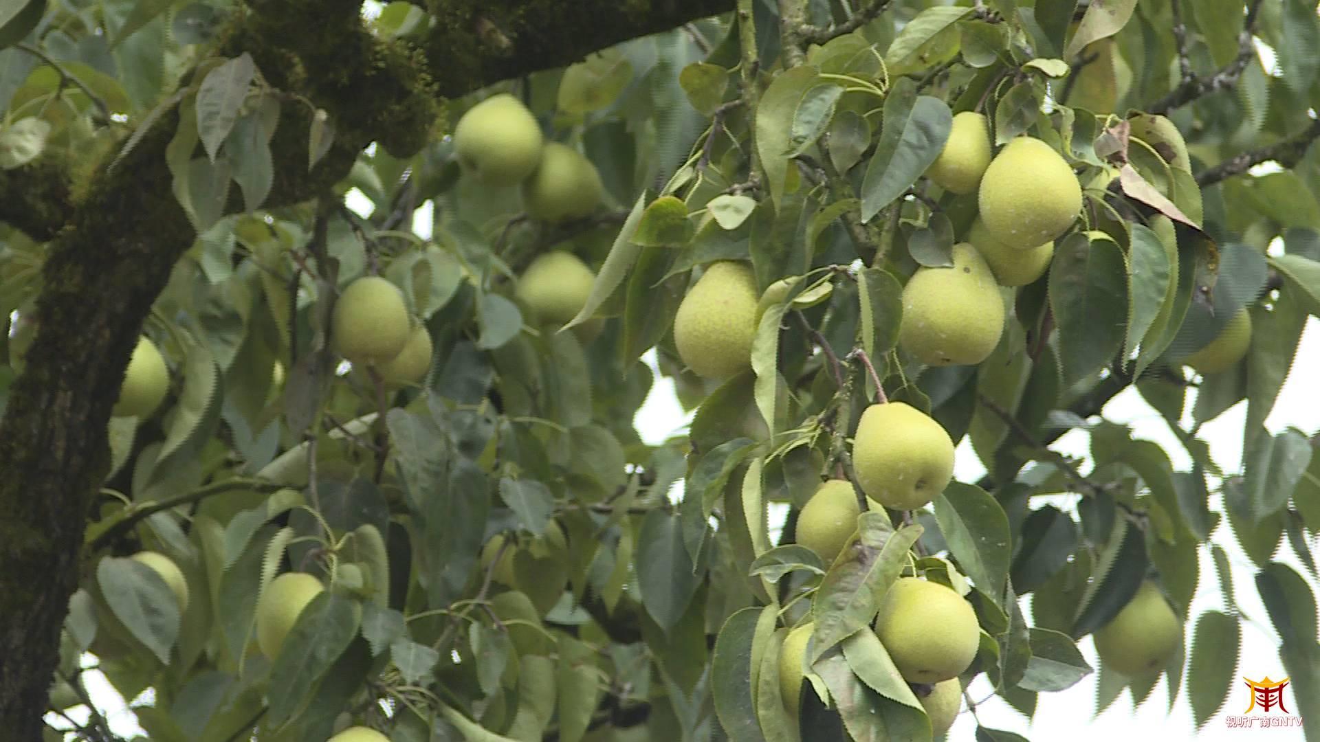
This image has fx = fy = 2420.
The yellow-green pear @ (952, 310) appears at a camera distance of 1.5 m.
